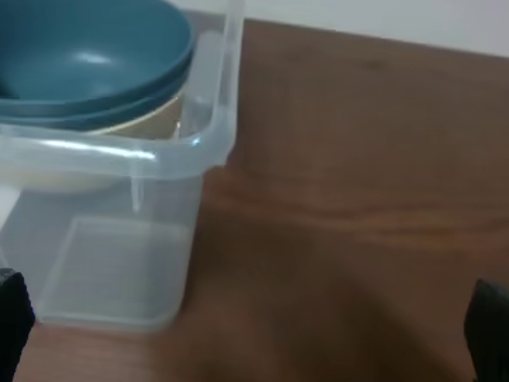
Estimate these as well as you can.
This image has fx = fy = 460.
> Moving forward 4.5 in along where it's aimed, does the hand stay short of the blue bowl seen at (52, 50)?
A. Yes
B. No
A
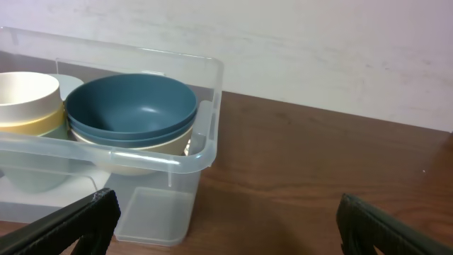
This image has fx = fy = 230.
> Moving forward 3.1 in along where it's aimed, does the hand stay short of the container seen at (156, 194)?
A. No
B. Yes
B
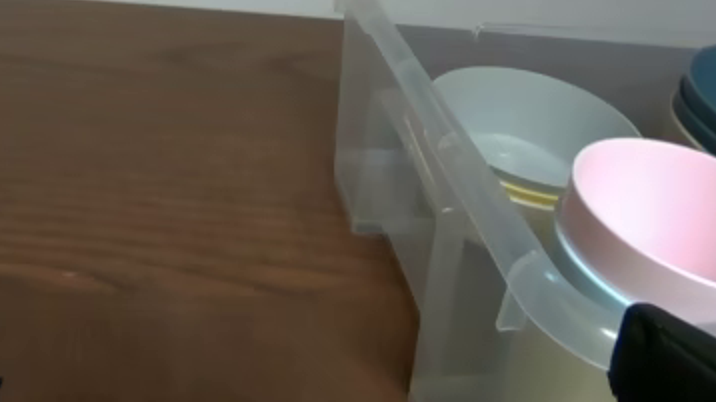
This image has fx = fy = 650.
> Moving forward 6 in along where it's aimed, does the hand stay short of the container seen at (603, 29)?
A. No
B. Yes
B
